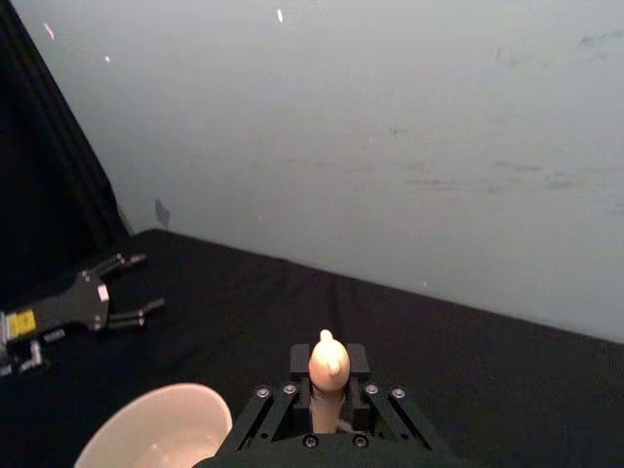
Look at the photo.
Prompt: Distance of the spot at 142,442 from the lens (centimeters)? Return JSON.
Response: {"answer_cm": 35.2}

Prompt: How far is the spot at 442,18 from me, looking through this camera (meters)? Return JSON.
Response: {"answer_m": 0.340}

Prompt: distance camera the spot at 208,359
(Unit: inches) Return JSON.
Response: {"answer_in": 19.0}

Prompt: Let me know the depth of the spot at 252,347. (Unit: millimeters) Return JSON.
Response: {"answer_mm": 483}

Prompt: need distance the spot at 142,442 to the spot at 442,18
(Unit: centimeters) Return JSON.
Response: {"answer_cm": 47.3}

